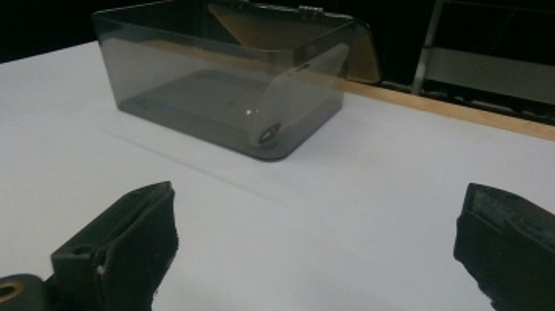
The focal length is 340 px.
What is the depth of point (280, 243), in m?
0.228
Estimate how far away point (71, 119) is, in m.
0.360
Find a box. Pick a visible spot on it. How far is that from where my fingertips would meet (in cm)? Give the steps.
Where the fingertips would meet: pixel (307, 208), depth ≈ 11.2 cm
Box: pixel (227, 67), depth ≈ 27.1 cm
Ahead = object depth − fingertip depth = 27.1 − 11.2 = 15.9 cm
Right of the fingertips ≈ -5.1 cm
Down from the fingertips ≈ -10.0 cm
Total distance = √(ahead² + right² + down²) = √(15.9² + (-5.1)² + (-10.0)²) = 19.5 cm
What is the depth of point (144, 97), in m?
0.346
